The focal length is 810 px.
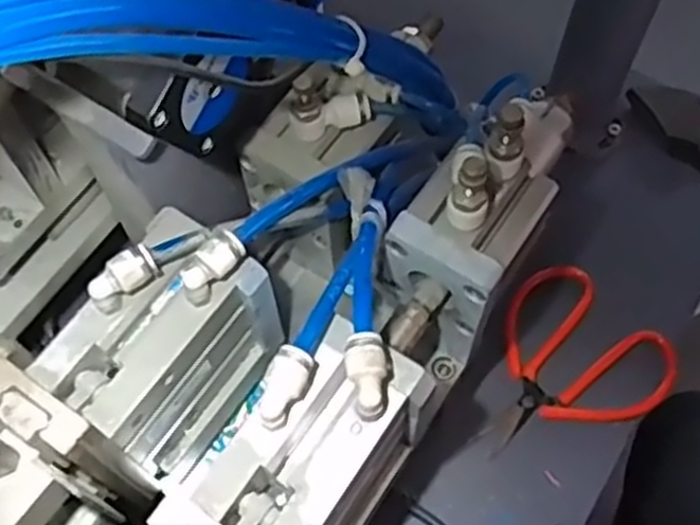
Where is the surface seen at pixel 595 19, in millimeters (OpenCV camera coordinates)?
(130, -128, 432)

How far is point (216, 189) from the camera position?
34.7 cm

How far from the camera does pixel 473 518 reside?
1.353ft

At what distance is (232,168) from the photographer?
1.133ft

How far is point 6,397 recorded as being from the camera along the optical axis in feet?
0.832

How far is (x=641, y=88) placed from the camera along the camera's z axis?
0.492 meters

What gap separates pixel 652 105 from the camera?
19.33 inches

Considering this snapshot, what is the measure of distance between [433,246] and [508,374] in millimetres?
160

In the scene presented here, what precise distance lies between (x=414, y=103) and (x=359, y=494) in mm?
154

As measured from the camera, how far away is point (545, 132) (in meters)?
0.342

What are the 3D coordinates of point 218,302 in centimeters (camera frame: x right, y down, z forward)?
(-4.7, 1.4, 29.0)

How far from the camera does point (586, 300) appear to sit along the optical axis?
0.458 meters

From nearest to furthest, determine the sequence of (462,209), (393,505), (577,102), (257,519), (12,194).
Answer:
(257,519), (462,209), (12,194), (393,505), (577,102)

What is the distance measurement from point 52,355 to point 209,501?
7.6 centimetres

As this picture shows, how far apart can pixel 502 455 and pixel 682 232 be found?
0.761m

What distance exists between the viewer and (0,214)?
32.3cm

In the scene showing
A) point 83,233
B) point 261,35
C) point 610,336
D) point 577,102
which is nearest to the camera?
point 261,35

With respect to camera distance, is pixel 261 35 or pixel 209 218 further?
pixel 209 218

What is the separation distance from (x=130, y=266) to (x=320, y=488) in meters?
0.097

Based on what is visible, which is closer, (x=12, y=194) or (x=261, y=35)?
(x=261, y=35)

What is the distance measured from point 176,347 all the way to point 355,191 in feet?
0.284

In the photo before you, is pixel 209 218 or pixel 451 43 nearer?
pixel 209 218

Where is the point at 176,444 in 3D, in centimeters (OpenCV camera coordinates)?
(-6.9, 7.2, 32.1)
